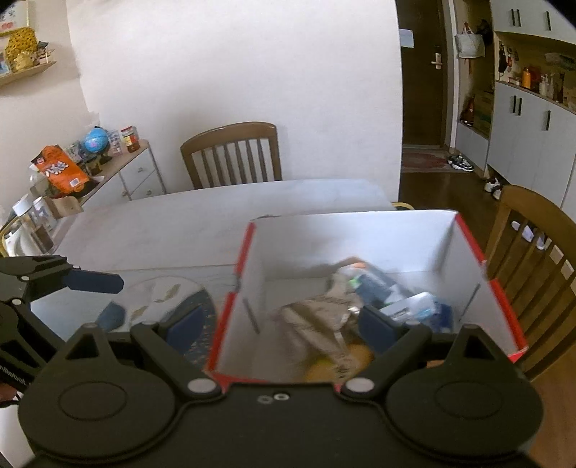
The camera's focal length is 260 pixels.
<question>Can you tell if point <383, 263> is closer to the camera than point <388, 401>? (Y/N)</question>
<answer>N</answer>
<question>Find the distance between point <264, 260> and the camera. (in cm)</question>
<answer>38.1 cm</answer>
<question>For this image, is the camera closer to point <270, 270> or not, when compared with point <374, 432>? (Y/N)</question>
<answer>N</answer>
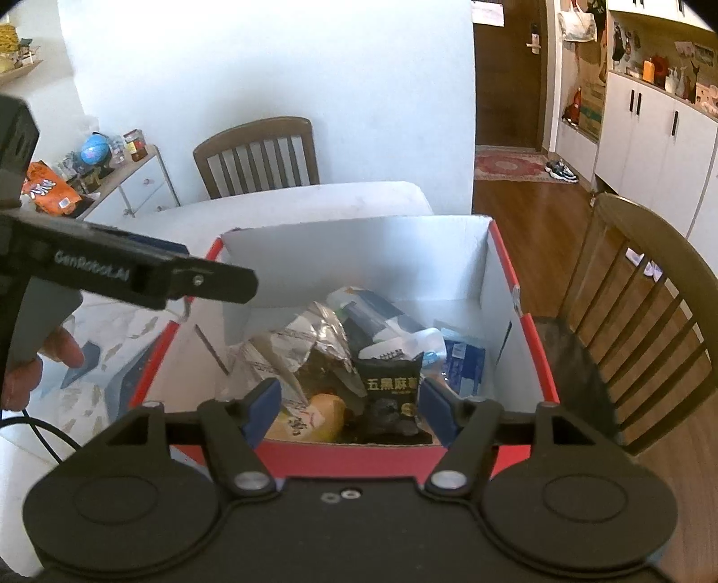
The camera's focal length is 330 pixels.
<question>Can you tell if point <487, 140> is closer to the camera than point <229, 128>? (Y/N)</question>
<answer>N</answer>
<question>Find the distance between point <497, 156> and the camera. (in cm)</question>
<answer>237.6 cm</answer>
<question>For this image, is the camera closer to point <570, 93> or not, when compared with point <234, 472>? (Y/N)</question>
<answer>N</answer>
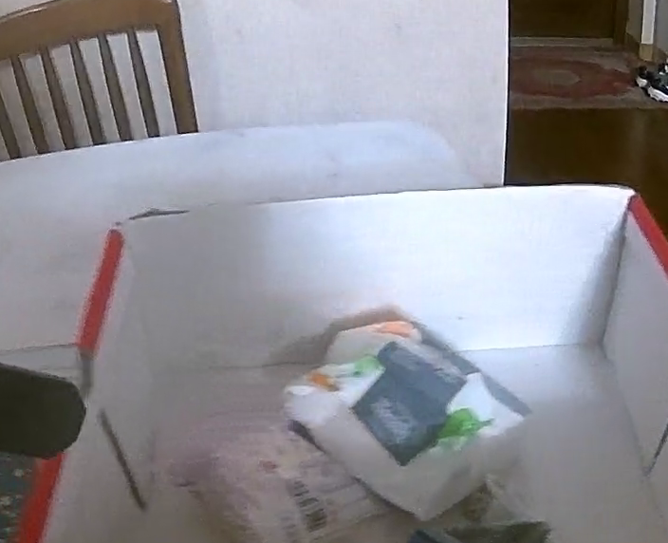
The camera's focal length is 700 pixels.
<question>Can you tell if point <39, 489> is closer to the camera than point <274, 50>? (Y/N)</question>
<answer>Y</answer>
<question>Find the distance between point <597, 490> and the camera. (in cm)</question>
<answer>33.6 cm</answer>
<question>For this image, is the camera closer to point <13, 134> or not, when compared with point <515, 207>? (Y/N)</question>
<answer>N</answer>
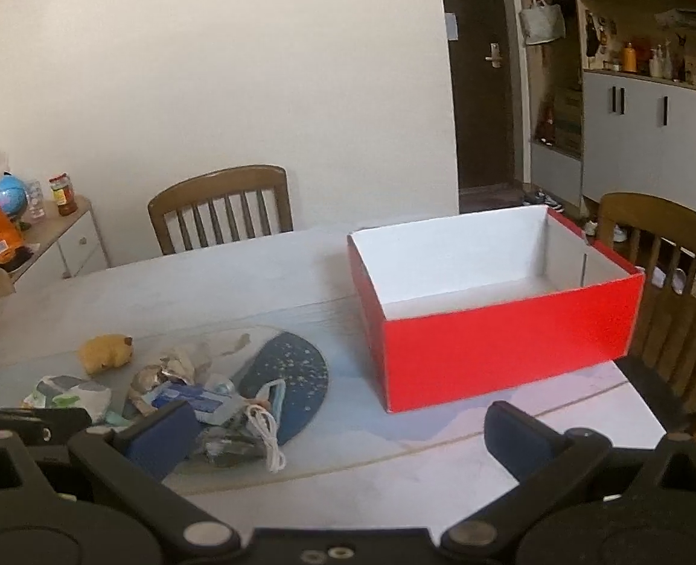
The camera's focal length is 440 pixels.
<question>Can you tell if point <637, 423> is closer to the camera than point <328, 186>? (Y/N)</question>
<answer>Y</answer>
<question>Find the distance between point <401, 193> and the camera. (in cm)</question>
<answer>156.6 cm</answer>
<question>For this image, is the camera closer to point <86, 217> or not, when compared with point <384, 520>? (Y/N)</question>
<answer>N</answer>
